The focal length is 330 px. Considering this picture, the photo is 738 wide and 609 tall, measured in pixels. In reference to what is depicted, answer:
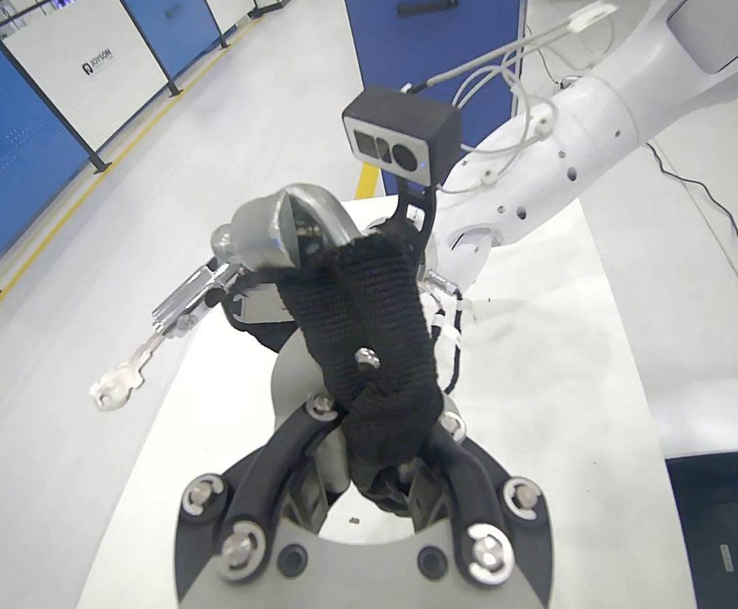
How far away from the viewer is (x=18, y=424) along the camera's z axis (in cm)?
132.6

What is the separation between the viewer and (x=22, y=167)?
225.8 cm

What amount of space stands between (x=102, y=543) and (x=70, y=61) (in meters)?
3.930

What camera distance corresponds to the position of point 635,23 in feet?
7.522

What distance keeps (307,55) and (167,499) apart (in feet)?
13.365

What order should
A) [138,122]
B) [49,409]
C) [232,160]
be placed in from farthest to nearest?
[138,122], [232,160], [49,409]

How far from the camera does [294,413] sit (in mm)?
89

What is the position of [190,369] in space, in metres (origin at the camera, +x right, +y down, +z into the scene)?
(-0.269, 0.097, 0.479)

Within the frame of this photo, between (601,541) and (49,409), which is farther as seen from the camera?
(49,409)

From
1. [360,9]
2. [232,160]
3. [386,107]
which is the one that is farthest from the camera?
[232,160]

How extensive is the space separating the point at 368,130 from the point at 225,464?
38.6 cm

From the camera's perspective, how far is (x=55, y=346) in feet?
5.192

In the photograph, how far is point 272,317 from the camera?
190 mm

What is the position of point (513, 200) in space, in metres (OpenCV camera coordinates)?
(0.124, -0.089, 0.289)

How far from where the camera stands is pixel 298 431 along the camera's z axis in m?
0.083

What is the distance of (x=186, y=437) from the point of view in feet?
1.348

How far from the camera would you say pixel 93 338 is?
1.559 m

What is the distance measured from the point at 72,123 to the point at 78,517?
3.142 metres

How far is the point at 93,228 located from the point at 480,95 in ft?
8.566

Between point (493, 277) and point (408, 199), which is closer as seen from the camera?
point (408, 199)

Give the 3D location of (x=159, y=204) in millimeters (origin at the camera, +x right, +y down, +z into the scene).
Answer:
(-1428, -685, 2227)

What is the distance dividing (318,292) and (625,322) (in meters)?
1.257

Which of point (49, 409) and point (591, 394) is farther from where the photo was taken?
point (49, 409)
